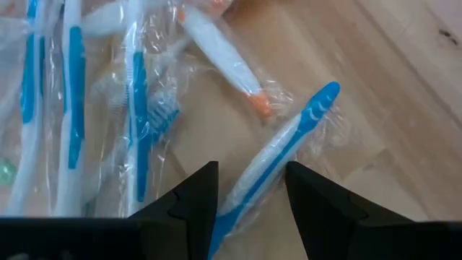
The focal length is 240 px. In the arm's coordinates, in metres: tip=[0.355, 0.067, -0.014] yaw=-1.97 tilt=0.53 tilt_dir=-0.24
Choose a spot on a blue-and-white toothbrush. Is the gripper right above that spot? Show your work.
Blue-and-white toothbrush: at (285, 154)
Where the gripper would land: (253, 170)
Error right in the image: about 0.014 m
Error up in the image: about 0.007 m
Image right, in the arm's axes = (cos(yaw), sin(yaw)) = (cos(-1.97), sin(-1.97)) = (-0.389, -0.921)
Image up, in the arm's axes = (-sin(yaw), cos(yaw)) = (0.921, -0.389)
Move = error right * image right + error up * image up = 0.014 * (-0.389, -0.921) + 0.007 * (0.921, -0.389) = (0.001, -0.016) m
Target = tip + move = (0.355, 0.067) + (0.001, -0.016) = (0.356, 0.051) m
Length of the move = sqrt(0.001^2 + (-0.016)^2) = 0.016 m
Lined up (within 0.02 m)? 0.016 < 0.02, so yes
